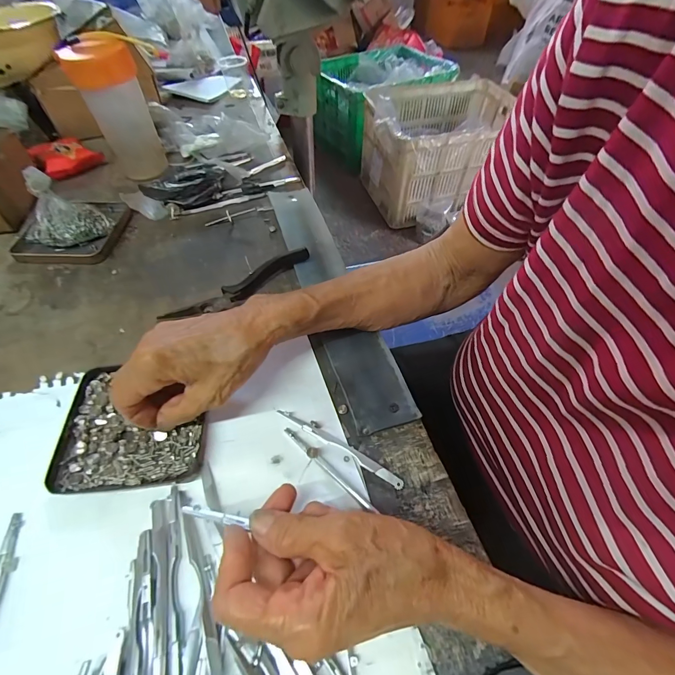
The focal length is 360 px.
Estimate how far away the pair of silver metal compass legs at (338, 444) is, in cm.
25.5
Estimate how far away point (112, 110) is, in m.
0.406
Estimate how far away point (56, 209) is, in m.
0.350
